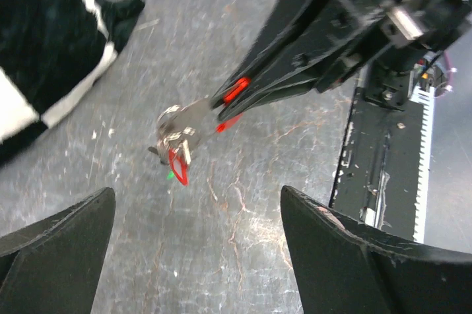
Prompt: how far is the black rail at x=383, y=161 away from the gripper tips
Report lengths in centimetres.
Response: Distance is 39.3 cm.

